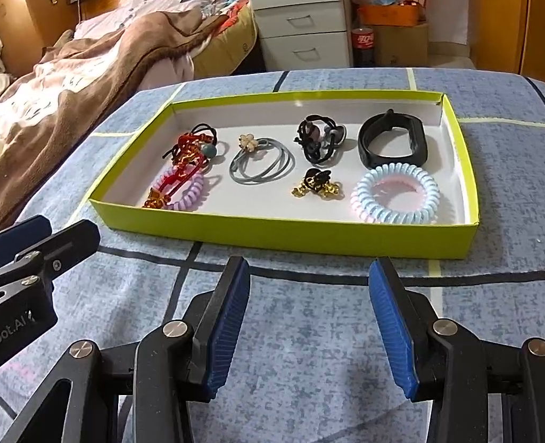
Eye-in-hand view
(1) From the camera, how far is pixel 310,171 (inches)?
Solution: It's about 9 inches away.
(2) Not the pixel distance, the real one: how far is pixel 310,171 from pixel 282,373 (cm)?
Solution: That's roughly 14 centimetres.
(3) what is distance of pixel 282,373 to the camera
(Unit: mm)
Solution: Estimated at 155 millimetres.
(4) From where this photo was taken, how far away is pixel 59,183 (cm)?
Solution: 33 centimetres or so.
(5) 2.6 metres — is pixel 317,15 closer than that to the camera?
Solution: yes
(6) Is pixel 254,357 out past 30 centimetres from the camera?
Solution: no
